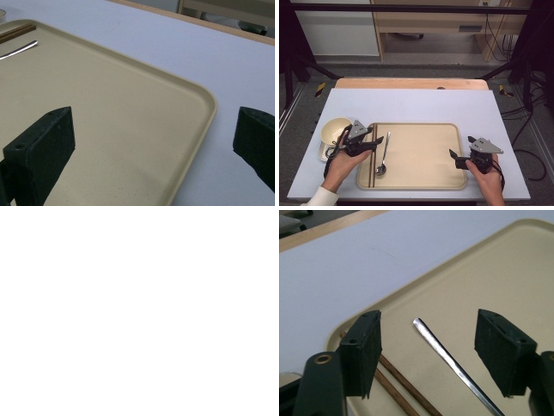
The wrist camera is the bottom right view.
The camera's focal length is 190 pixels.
Taking 40cm as the threshold, is the surface at (505, 265) beyond it from the camera? Return a boolean.
=> false
Taking 30cm as the threshold, is the chopsticks at (399, 381) beyond it from the camera? Return a boolean.
=> false
Taking 7cm as the threshold, is the surface at (393, 393) beyond it from the camera? Return a boolean.
=> true
Taking 25cm as the threshold, is the spoon handle at (451, 362) beyond it from the camera? Return a boolean.
=> false
Taking 10cm as the threshold, is the surface at (448, 355) beyond it from the camera? Return a boolean.
=> true
Taking 20cm as the threshold, is the surface at (405, 270) beyond it from the camera? Return a boolean.
=> true
Given the surface at (331, 324) and the surface at (501, 365), return the one farther from the camera.
=> surface at (331, 324)
